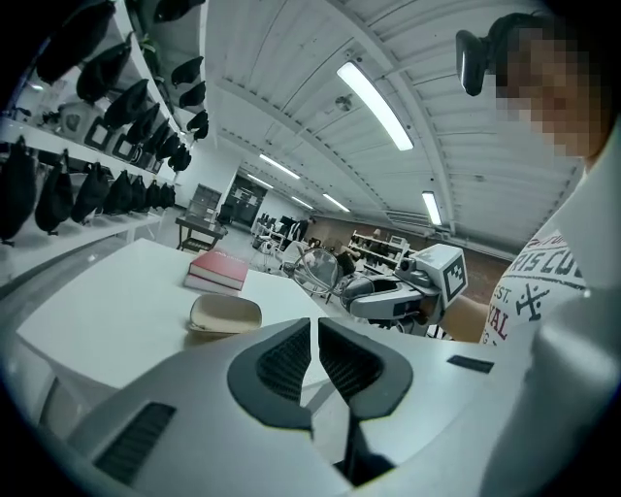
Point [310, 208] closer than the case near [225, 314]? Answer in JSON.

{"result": false}

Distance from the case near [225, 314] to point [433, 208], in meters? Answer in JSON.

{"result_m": 3.214}

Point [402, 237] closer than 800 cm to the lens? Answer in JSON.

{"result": true}

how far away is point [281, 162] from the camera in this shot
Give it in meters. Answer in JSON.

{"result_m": 3.924}

